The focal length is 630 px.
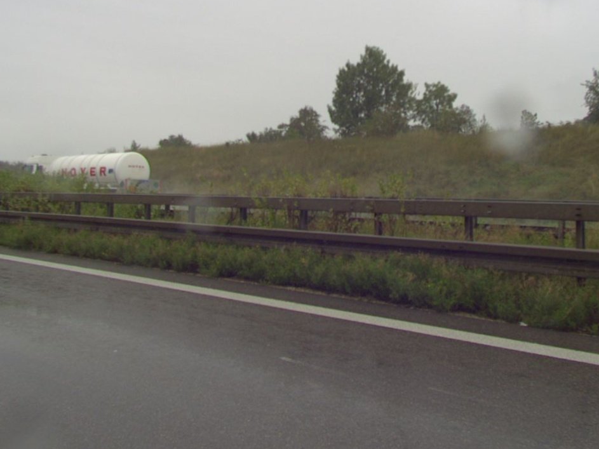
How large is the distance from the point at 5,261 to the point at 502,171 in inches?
1146

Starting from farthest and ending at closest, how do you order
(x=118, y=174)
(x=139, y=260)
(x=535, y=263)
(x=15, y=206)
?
(x=118, y=174) → (x=15, y=206) → (x=139, y=260) → (x=535, y=263)

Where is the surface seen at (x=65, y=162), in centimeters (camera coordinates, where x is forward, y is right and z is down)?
(4160, -1522, -395)

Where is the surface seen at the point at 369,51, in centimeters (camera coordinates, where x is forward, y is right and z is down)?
(6544, 738, -1779)

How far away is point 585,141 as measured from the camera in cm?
3545

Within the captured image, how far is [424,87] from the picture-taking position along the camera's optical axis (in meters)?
68.4

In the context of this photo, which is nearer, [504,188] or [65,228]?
[65,228]

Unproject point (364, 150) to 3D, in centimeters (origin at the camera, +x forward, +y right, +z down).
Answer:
(4612, 483, -527)

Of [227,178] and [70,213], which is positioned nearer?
[70,213]

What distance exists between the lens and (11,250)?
14079mm

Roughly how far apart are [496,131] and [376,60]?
2468cm

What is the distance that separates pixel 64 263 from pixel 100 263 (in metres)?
0.64

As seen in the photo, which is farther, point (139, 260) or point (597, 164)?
point (597, 164)

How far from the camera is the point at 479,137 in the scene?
4146cm

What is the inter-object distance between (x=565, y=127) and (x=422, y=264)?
35.7 metres

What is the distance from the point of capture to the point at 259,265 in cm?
921

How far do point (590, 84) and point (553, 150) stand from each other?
33.2 metres

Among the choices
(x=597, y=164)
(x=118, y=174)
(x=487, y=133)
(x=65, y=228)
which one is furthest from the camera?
(x=487, y=133)

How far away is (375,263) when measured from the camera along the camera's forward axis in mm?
7768

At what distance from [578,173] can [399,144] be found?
49.2ft

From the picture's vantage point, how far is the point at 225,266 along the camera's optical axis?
9.54m

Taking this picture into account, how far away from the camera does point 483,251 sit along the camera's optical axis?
7.02 metres

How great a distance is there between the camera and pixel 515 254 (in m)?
6.84
